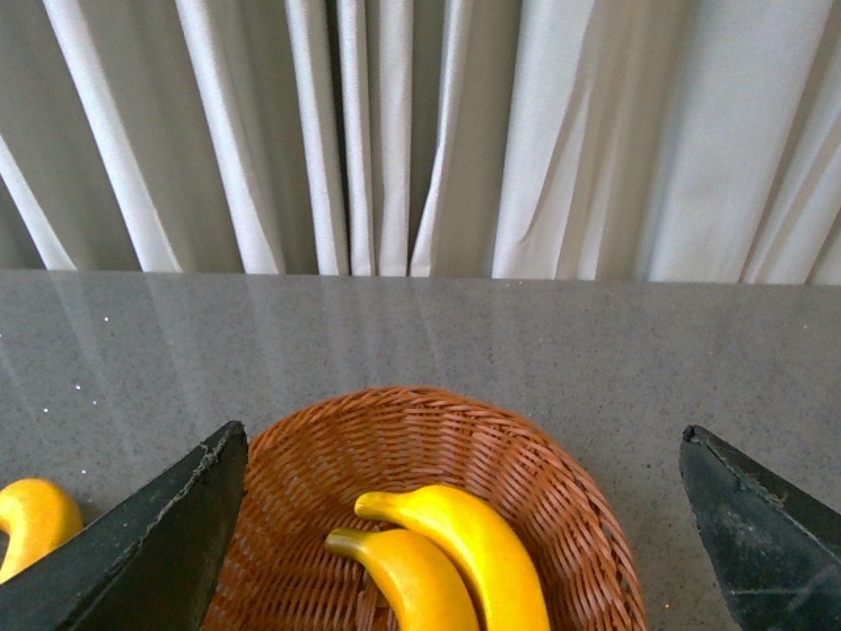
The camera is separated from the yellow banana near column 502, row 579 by 0.258 meters.
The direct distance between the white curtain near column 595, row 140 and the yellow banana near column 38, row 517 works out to 0.550 meters.
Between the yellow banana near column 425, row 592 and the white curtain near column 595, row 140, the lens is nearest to the yellow banana.
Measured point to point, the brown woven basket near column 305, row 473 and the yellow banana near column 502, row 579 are 0.147 meters apart.
